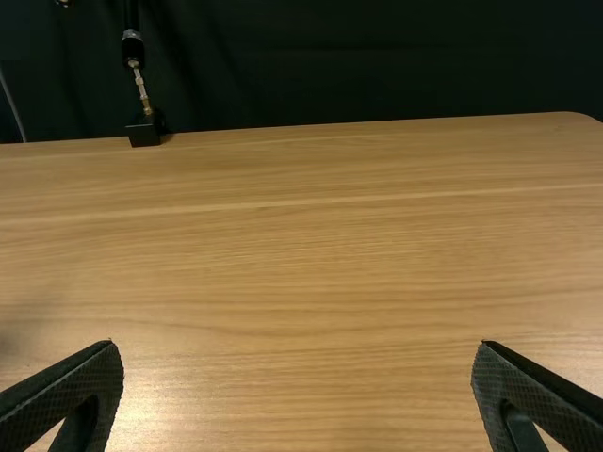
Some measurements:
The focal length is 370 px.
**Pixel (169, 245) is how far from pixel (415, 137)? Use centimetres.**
approximately 38.2 cm

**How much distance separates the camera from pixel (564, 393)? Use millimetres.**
approximately 64 mm

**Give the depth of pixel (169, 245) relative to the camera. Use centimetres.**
approximately 36.8 cm

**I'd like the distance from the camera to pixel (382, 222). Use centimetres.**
approximately 37.8 cm

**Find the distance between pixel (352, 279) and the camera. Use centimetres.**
approximately 31.5 cm

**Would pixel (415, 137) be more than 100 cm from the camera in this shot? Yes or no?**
no

